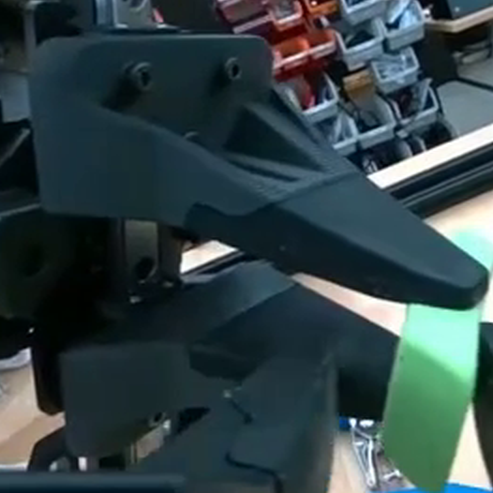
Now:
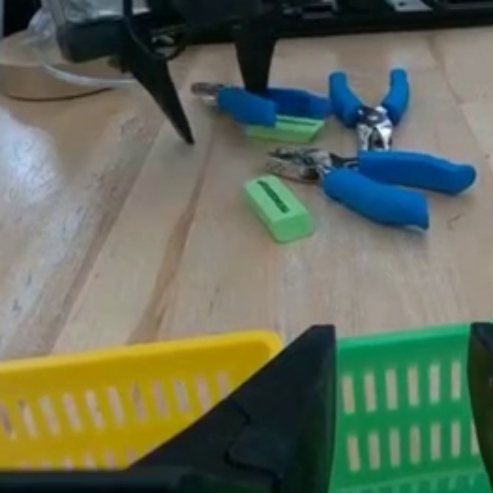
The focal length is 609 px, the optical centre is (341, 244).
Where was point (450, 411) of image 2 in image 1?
out of view
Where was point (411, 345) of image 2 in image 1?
out of view
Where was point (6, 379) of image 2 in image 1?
out of view
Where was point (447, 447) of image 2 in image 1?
out of view
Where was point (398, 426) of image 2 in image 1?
out of view
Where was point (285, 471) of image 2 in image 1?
on the gripper
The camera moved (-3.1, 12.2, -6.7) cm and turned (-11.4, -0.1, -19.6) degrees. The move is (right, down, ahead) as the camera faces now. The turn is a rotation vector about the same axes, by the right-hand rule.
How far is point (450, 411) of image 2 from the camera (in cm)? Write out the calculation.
In image 1: out of view, so can't triangulate
Estimated depth ~ 19.5 cm
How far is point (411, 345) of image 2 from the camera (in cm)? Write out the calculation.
In image 1: out of view, so can't triangulate
Estimated depth ~ 18.5 cm
